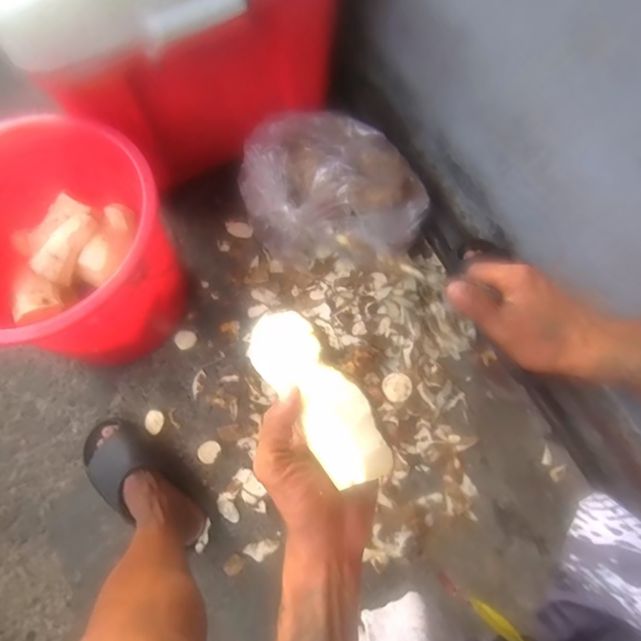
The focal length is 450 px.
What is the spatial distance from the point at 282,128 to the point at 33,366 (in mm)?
593

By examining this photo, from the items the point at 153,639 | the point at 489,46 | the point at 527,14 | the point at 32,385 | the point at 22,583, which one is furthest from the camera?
the point at 32,385

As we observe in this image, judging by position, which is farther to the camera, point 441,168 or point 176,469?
point 441,168

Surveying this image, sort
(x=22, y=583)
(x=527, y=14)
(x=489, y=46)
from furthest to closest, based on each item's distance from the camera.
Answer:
(x=22, y=583) > (x=489, y=46) > (x=527, y=14)

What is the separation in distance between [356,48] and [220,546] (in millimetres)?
910

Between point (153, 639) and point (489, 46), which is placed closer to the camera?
point (153, 639)

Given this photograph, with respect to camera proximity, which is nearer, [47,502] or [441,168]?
[47,502]

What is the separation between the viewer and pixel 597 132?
50.3cm

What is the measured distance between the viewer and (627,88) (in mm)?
440

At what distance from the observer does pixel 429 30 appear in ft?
2.210

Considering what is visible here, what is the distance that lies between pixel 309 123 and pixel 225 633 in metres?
0.803

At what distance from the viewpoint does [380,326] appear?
29.68 inches

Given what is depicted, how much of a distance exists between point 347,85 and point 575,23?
54.8cm

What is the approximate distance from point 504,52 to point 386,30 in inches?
10.19

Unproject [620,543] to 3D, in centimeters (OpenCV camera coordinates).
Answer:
(26.8, 19.9, 40.3)

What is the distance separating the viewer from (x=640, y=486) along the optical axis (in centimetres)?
65.4

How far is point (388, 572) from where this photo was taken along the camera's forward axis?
2.207 feet

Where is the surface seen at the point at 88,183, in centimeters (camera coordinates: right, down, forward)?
(-36.5, -21.7, 71.0)

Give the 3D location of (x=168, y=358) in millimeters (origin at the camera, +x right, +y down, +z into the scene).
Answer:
(-265, 66, 783)

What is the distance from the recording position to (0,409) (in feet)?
2.464

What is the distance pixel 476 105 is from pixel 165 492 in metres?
0.717

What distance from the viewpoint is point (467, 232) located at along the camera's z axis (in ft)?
2.591

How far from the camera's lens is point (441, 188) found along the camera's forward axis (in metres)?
0.812
